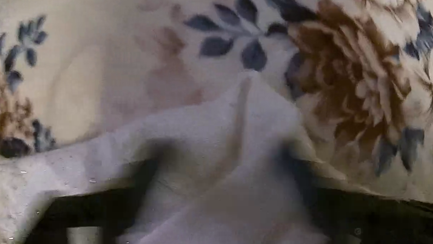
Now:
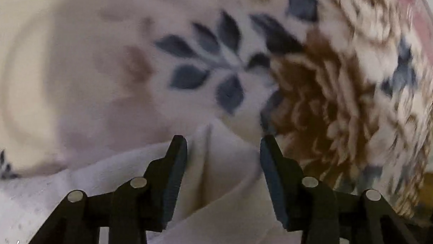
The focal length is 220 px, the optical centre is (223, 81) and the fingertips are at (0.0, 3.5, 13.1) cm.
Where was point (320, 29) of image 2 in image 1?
out of view
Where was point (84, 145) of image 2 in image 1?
[126, 112]
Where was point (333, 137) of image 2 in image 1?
[363, 96]
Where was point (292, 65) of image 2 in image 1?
[308, 31]
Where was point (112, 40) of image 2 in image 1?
[147, 25]
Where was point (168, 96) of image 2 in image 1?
[199, 63]
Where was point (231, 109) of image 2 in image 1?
[256, 70]
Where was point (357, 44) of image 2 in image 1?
[371, 10]
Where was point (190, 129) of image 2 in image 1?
[220, 89]
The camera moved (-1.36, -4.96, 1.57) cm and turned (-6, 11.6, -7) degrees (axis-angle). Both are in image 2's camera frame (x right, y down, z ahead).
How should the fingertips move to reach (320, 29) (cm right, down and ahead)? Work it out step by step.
Same point in image 1: out of view, so can't triangulate
Depth: about 21.8 cm
Right of the camera: about 10.6 cm
Down from the camera: about -5.6 cm
From the fingertips = (right, down, depth) - fingertips = (10.6, -5.6, 21.8) - (0.0, 3.5, 13.1) = (10.6, -9.1, 8.7) cm
Between the fingers? no
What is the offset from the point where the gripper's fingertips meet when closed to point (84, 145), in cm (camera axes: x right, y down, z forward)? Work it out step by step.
Same point in image 1: (126, 112)
Lens distortion: too large to triangulate
Depth: about 13.2 cm
Right of the camera: about -10.1 cm
Down from the camera: about 4.6 cm
From the fingertips = (right, down, depth) - fingertips = (-10.1, 4.6, 13.2) - (0.0, 3.5, 13.1) = (-10.1, 1.1, 0.1) cm
Between the fingers? no
